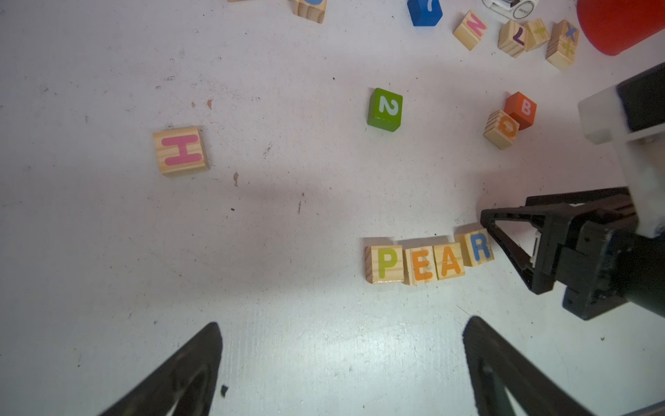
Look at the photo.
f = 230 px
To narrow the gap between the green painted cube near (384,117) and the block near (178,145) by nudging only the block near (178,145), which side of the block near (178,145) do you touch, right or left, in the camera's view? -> Left
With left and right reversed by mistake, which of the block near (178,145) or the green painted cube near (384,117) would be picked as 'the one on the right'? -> The block
